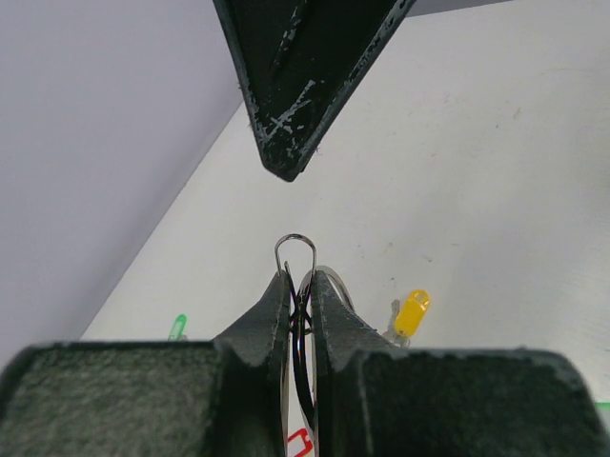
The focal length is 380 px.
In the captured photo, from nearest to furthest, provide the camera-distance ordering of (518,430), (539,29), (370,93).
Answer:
(518,430) → (539,29) → (370,93)

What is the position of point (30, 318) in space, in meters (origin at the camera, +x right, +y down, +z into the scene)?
(-0.457, 0.144, 0.615)

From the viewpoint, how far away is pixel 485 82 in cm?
46.4

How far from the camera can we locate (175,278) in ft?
1.96

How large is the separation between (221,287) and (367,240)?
0.22 meters

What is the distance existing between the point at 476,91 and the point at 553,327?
0.30 meters

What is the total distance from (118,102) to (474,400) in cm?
72.7

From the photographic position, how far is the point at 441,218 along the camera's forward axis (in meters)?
0.40

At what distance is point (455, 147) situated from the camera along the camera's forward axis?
440 mm

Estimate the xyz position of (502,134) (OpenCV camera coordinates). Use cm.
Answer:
(22.1, -10.9, 41.5)

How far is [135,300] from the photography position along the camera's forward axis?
0.62 meters

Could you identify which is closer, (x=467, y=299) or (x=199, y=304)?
(x=467, y=299)

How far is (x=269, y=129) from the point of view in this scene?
122mm

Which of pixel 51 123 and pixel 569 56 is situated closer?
pixel 569 56

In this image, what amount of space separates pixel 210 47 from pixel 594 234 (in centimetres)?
69.8

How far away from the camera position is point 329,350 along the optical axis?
7.3 centimetres

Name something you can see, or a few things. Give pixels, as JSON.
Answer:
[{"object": "keyring", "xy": [296, 248]}]

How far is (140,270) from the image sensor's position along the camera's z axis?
2.174 feet
